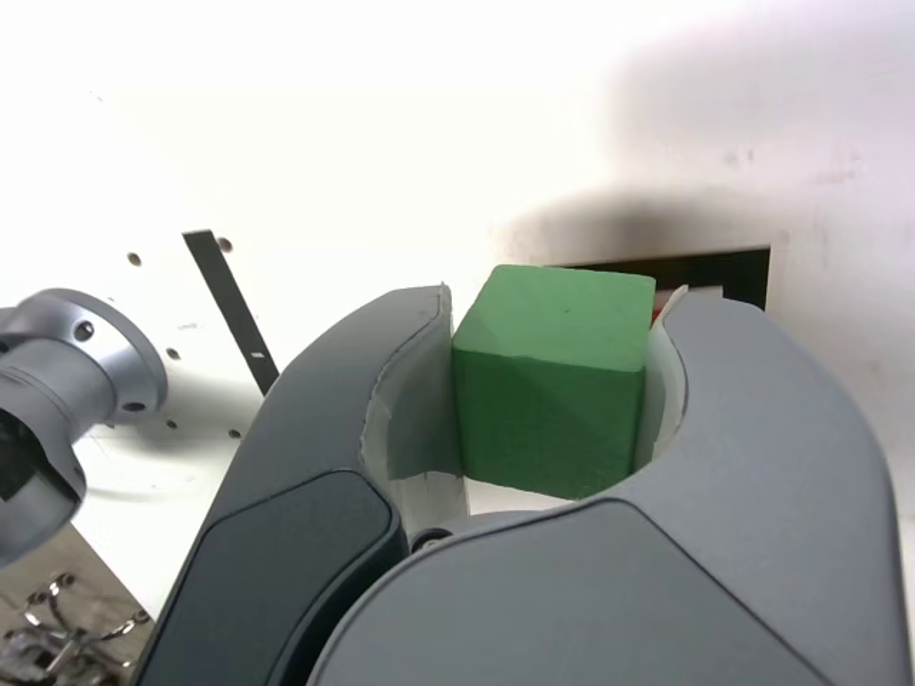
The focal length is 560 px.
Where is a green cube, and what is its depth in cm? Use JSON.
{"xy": [551, 342], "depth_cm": 11.3}
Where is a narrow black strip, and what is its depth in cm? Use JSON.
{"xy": [202, 242], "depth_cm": 30.2}
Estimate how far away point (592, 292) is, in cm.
12.6
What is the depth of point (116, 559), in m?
0.541
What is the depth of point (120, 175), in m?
0.289
